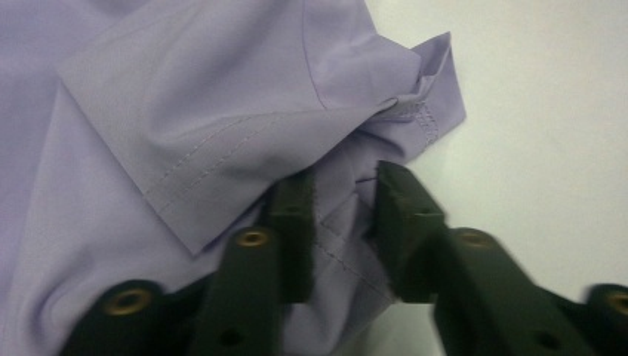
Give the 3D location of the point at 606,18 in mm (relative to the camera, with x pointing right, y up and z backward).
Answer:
(131, 71, -143)

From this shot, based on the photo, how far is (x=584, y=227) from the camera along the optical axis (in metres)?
0.11

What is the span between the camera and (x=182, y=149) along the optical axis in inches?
3.94

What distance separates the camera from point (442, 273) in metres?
0.07

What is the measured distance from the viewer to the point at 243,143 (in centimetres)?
9.7

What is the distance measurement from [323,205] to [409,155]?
0.03 metres

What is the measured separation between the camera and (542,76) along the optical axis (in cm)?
13.3

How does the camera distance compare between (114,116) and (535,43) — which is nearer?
(114,116)

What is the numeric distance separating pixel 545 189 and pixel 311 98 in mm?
90

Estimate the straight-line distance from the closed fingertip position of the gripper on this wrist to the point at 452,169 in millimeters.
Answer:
43

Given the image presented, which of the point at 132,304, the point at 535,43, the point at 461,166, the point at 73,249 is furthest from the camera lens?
the point at 535,43

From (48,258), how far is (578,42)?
0.710ft

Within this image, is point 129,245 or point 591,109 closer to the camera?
point 129,245

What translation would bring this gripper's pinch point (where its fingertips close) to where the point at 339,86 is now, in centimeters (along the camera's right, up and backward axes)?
(-0.1, 4.0, -0.5)

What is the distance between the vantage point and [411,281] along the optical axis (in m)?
0.08

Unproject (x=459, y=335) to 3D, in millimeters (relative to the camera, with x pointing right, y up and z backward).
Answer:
(29, -31, -62)

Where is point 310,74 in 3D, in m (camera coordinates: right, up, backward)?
(-0.001, 0.039, -0.121)

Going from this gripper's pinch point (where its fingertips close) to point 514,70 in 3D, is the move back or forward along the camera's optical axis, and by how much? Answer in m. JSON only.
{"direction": "forward", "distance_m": 0.022}

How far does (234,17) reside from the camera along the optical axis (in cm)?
11.6

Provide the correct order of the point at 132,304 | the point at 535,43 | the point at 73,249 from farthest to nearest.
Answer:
the point at 535,43 → the point at 73,249 → the point at 132,304

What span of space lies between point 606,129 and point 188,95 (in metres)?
0.16

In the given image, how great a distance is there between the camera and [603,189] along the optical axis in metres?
0.11

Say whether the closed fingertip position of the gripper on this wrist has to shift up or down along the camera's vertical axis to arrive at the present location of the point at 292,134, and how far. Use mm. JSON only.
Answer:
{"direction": "up", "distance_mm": 20}

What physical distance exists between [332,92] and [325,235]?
53mm

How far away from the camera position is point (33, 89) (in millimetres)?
126

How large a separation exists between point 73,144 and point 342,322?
114mm

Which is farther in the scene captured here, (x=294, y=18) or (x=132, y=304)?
(x=294, y=18)
